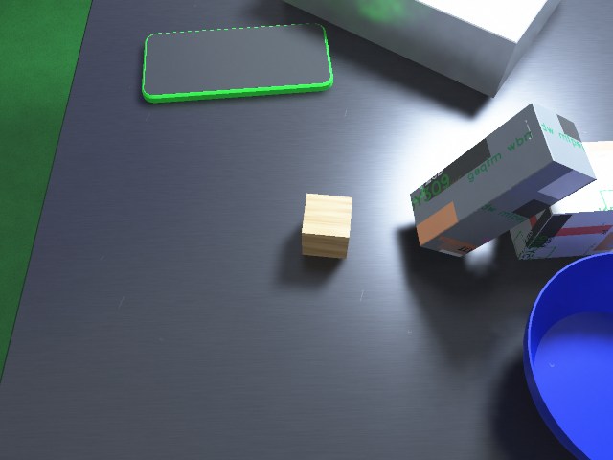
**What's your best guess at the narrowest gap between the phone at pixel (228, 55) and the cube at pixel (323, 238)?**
about 0.115 m

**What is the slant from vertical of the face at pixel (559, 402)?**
about 90°

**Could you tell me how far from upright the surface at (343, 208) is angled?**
about 90°

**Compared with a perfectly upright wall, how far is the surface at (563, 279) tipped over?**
about 14°

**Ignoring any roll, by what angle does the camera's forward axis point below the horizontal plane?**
about 60°

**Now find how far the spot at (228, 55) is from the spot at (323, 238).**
about 0.197 m

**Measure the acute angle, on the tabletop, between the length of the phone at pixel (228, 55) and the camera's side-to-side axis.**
about 6°

